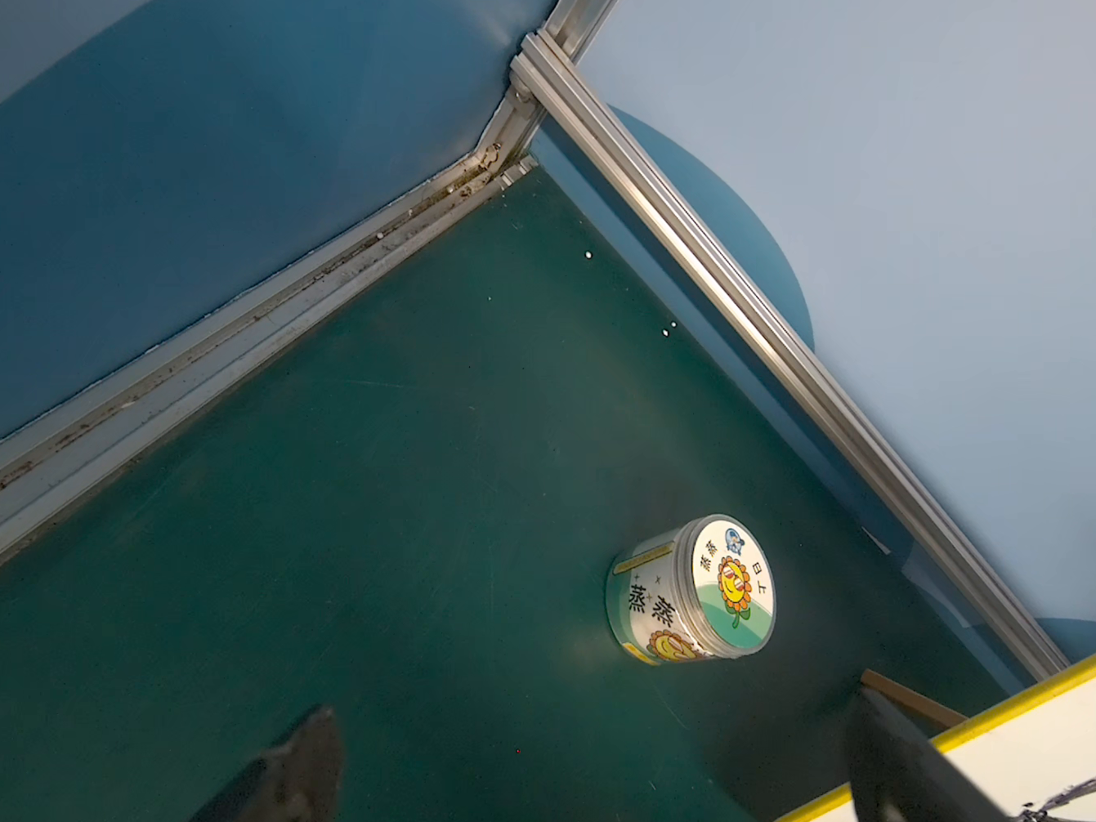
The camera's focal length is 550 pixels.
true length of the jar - 11.5 cm
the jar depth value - 32.7 cm
